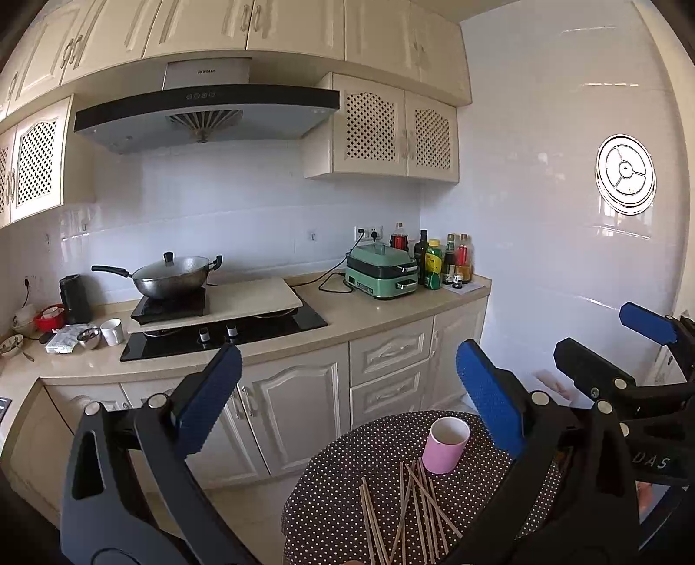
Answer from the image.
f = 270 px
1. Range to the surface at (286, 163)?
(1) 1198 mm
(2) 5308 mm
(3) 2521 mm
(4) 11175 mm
(1) 1198 mm
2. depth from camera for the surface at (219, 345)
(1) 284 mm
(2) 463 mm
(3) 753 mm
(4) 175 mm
(3) 753 mm
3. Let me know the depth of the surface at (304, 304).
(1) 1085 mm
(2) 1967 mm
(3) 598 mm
(1) 1085 mm
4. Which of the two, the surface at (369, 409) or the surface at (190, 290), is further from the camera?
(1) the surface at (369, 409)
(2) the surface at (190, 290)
(1) the surface at (369, 409)
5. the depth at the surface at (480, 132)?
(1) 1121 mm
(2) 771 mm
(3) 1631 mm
(1) 1121 mm
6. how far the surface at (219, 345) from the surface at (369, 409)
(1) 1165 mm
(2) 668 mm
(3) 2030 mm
(2) 668 mm
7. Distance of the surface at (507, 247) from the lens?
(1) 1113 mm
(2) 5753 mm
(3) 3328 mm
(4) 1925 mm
(1) 1113 mm
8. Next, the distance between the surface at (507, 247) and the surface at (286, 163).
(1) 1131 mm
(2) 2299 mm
(1) 1131 mm
